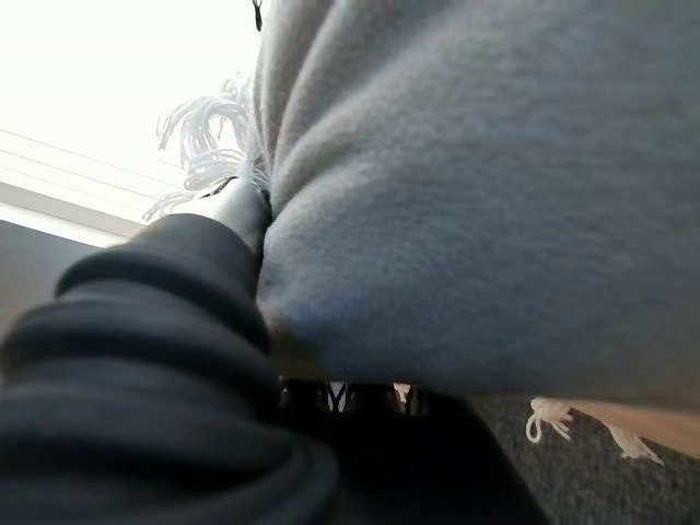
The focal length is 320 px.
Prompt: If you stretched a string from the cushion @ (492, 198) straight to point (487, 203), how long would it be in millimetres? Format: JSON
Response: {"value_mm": 1}

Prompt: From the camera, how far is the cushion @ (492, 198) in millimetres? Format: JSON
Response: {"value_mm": 50}

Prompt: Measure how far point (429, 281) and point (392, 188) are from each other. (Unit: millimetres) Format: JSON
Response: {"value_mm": 18}

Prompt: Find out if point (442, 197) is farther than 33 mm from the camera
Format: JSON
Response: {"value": true}

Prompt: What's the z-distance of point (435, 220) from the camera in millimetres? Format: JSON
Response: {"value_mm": 55}

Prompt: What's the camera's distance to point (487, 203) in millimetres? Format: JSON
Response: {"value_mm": 50}

